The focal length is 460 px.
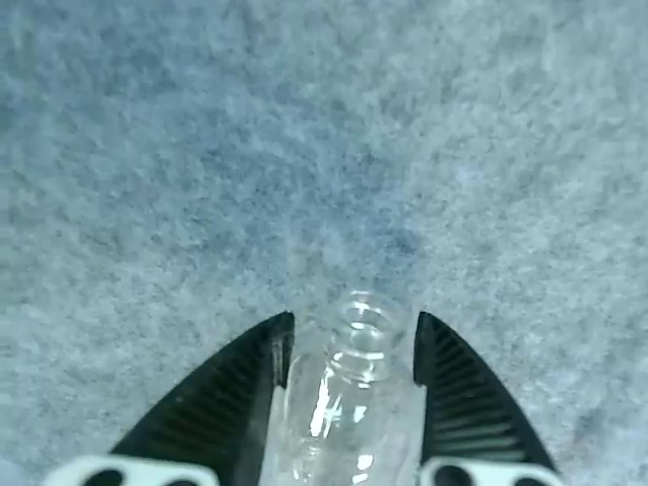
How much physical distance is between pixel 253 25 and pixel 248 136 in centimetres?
2.5

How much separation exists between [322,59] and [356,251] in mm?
49

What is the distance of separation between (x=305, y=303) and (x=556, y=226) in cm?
7.1

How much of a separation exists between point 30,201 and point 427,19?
0.111m

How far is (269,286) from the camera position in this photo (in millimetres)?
130

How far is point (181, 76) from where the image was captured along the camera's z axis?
4.21 inches

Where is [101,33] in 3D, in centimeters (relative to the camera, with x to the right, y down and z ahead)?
(-5.3, -4.8, 10.4)

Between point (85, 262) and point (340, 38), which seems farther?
point (85, 262)

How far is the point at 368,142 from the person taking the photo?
0.366 feet

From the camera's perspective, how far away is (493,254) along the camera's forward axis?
0.403ft

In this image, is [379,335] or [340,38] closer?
[340,38]

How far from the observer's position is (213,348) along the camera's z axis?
14.1 cm

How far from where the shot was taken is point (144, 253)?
12.7 centimetres

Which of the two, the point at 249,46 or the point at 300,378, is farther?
the point at 300,378

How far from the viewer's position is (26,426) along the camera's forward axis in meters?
0.161

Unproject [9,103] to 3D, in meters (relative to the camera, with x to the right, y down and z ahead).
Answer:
(-0.080, -0.034, 0.112)

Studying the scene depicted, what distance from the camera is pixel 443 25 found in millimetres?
100
